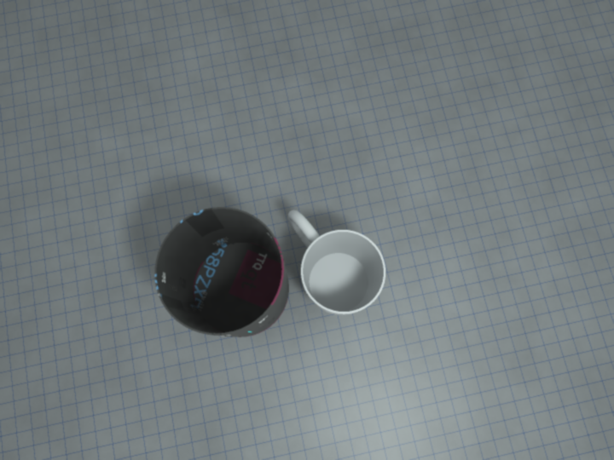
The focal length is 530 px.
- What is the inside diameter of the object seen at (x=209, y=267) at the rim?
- 4 inches.
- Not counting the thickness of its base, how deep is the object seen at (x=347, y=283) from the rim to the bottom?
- 3 inches.
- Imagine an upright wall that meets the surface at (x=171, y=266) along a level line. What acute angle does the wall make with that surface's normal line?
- 90 degrees.
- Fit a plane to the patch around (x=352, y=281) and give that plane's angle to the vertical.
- 90 degrees.
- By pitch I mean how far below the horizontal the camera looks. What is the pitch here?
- 77 degrees.
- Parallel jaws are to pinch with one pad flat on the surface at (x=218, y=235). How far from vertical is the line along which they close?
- 89 degrees.
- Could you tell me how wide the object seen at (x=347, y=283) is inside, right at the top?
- 3 inches.
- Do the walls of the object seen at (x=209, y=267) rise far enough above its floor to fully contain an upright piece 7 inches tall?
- Nope.
